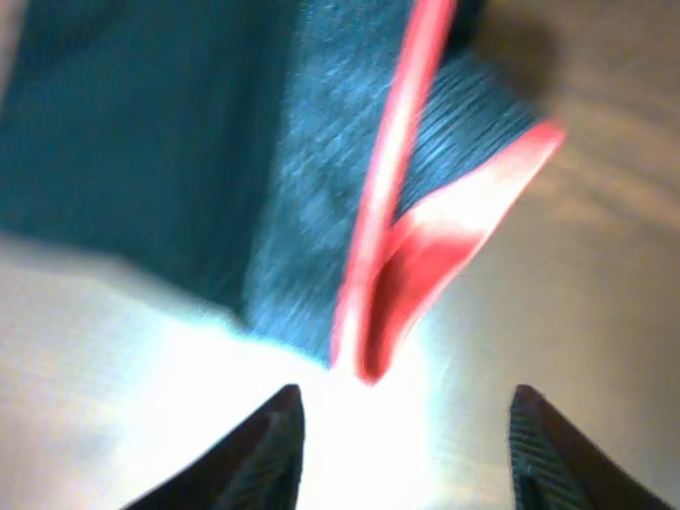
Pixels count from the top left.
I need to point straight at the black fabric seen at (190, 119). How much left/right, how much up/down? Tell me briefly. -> 4.1 inches left and 1.5 inches up, roughly.
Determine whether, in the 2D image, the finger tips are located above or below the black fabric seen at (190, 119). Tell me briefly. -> The finger tips appear below the black fabric seen at (190, 119) in the 2D image.
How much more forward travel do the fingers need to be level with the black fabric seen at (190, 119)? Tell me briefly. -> Looks like 5.9 inches.
